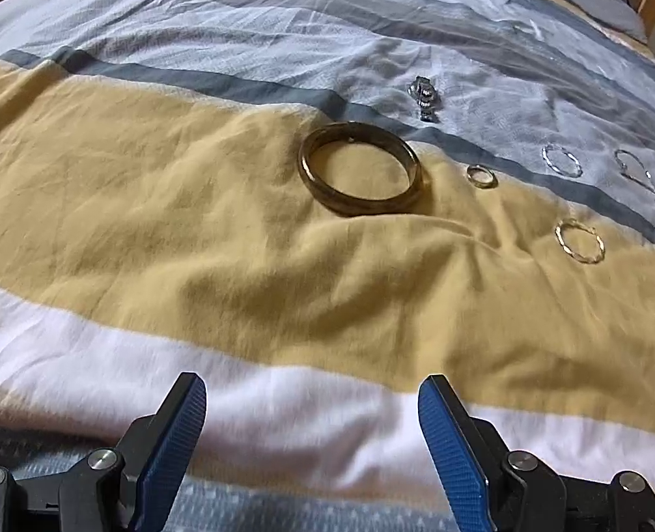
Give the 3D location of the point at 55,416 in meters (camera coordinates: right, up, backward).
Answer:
(-0.099, -0.055, -0.114)

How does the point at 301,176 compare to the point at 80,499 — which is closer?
the point at 80,499

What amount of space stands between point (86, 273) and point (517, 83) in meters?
0.44

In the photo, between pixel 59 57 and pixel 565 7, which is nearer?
pixel 59 57

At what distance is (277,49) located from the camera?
30.5cm

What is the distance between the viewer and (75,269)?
16.9 cm

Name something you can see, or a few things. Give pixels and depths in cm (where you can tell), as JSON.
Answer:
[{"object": "small ring", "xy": [482, 176]}, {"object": "gold bangle", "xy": [361, 168]}, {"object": "twisted gold hoop", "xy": [579, 242]}, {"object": "bed", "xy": [173, 236], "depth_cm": 18.6}]

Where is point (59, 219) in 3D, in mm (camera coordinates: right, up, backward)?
(-145, 26, -182)

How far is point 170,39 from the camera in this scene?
0.29m

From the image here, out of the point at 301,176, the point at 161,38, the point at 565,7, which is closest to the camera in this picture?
the point at 301,176

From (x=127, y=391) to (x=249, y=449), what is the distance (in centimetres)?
5.1

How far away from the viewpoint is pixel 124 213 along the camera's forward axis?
18.9 cm

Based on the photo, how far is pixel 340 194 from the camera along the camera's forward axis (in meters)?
0.21

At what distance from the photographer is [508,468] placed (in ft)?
0.23

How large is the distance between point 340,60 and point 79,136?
0.698 ft

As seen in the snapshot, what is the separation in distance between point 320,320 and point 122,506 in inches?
4.80

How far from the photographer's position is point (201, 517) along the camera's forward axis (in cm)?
10.3

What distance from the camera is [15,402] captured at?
111mm
